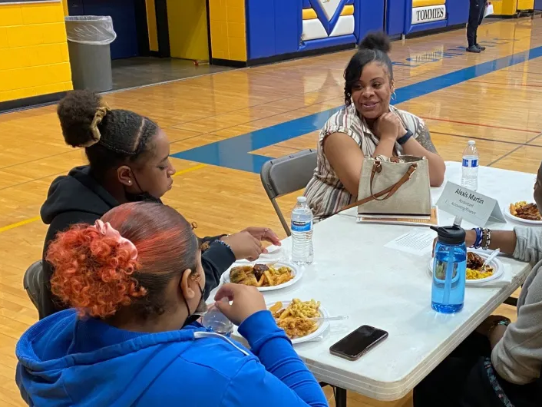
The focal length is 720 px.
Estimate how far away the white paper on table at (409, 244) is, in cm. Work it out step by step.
Edge pixels: (386, 243), (430, 254)
Real span: about 15.6 cm
Span in pixels = sqrt((430 - 386)^2 + (254 - 243)^2) = 45 px
Distance = focal length * real span / span in pixels = 720 * 15.6 / 45 = 249.6 cm
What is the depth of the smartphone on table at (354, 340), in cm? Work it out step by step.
Edge pixels: (329, 351), (388, 333)
Real span: about 15.3 cm
Span in pixels = sqrt((388 - 329)^2 + (351 - 333)^2) = 62 px
Distance = focal length * real span / span in pixels = 720 * 15.3 / 62 = 177.7 cm
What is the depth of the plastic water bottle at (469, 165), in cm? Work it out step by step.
Edge pixels: (471, 140), (469, 189)
Real span: about 21.8 cm
Span in pixels = sqrt((471 - 469)^2 + (189 - 140)^2) = 49 px
Distance = focal length * real span / span in pixels = 720 * 21.8 / 49 = 320.3 cm
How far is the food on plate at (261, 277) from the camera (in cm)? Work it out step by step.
Edge pixels: (229, 276), (294, 276)
Real span: about 19.6 cm
Span in pixels = 294 - 229 = 65 px
Distance = focal length * real span / span in pixels = 720 * 19.6 / 65 = 217.1 cm
